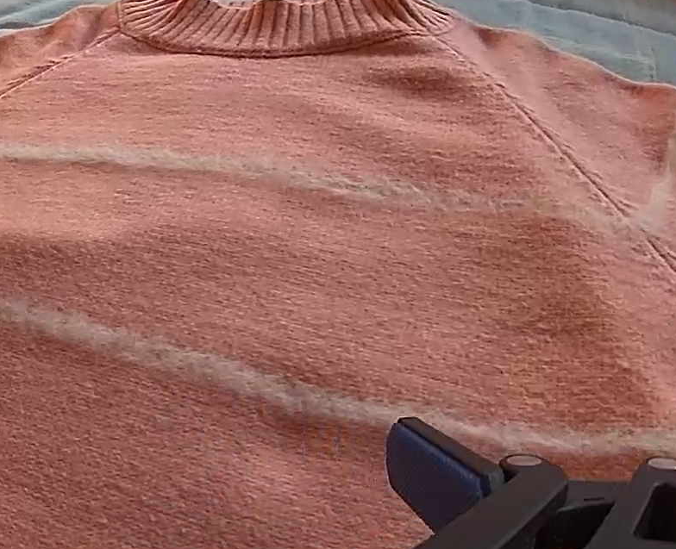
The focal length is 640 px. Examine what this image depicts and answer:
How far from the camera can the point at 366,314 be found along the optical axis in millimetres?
208

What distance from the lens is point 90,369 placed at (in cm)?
19.2

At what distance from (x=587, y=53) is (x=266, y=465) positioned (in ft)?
0.953

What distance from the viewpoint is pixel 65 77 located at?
1.041 feet

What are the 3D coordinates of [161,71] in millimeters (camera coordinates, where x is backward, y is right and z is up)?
(-308, -87, 105)

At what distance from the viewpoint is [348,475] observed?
17.5 cm

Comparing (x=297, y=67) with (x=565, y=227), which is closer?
(x=565, y=227)

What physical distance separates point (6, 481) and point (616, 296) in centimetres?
20.6

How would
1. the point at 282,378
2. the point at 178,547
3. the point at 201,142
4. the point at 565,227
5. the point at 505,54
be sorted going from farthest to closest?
1. the point at 505,54
2. the point at 201,142
3. the point at 565,227
4. the point at 282,378
5. the point at 178,547

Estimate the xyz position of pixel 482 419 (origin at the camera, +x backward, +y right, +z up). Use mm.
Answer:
(-185, 44, -42)

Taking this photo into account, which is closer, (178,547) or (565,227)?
(178,547)

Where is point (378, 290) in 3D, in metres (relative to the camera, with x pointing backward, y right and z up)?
(-0.215, 0.013, -0.005)

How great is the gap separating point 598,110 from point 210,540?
25.4 cm

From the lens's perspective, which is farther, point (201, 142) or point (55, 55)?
point (55, 55)

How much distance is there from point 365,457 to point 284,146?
137mm

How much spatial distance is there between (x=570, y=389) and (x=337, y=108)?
157 mm

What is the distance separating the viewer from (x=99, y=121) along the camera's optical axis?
0.935 feet

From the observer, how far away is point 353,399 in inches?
7.42

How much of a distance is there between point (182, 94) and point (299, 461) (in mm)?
192

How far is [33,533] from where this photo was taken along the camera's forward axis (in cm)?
15.8

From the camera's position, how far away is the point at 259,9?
326 millimetres

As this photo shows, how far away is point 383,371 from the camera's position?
0.195m

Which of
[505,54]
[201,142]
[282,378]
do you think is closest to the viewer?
[282,378]
